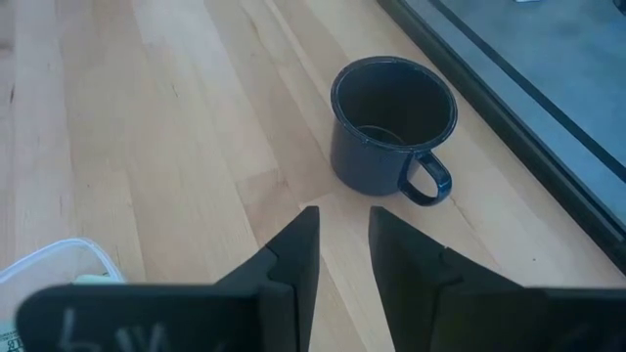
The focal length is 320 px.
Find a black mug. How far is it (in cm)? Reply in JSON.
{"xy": [394, 106], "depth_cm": 31.3}
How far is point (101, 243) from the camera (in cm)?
27.1
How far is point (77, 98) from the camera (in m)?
0.349
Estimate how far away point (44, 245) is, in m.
0.267
